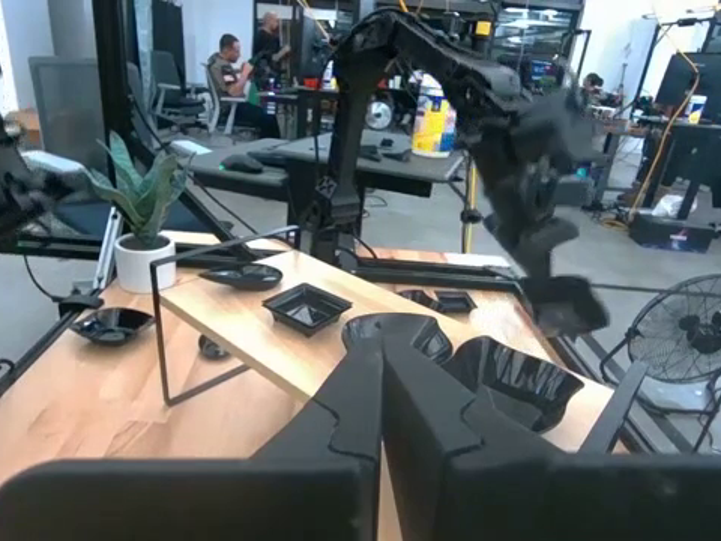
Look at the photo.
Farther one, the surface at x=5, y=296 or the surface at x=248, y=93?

the surface at x=248, y=93

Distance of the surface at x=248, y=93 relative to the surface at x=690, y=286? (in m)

~3.5 meters

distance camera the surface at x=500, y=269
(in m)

~1.0 meters

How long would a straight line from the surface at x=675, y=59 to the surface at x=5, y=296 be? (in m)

~4.7 meters

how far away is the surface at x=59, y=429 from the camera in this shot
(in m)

~0.5 meters

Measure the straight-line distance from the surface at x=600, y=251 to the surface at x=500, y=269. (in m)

~3.1 meters

